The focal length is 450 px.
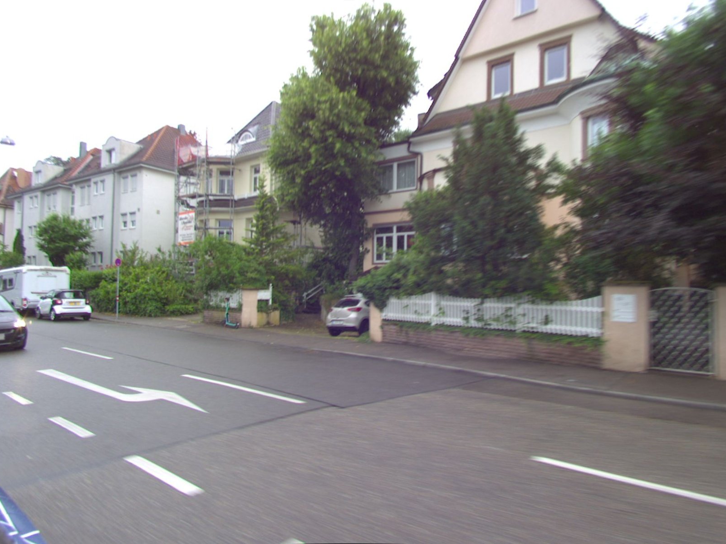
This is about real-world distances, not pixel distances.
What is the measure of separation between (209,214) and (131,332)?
12737 mm

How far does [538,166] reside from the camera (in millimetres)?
11394

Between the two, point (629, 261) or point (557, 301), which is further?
point (629, 261)

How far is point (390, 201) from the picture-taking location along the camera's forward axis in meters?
22.7

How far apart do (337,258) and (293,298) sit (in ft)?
12.1

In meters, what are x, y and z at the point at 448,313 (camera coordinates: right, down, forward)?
(2.31, 1.11, 12.39)

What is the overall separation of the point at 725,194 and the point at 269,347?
461 inches

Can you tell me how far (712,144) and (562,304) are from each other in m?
3.96

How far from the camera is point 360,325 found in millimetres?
16062

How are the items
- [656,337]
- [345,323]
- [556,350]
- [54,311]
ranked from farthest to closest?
1. [54,311]
2. [345,323]
3. [556,350]
4. [656,337]

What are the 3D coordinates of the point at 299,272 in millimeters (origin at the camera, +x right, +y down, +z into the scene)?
(-2943, 22, 20973)

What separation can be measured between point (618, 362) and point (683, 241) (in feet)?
9.11

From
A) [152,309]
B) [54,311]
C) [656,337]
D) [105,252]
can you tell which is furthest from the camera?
[105,252]

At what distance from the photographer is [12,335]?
451 inches

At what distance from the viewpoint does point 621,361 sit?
925cm

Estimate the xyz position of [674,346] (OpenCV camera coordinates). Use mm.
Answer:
(6860, 1587, 10171)

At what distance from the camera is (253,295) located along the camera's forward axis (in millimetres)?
18661

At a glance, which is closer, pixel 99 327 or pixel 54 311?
pixel 99 327

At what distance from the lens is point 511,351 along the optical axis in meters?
11.0

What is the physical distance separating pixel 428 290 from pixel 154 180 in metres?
28.9

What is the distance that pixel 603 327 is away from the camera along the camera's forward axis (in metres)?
9.50

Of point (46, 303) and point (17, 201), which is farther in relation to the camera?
point (17, 201)

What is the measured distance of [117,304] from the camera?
2472 centimetres
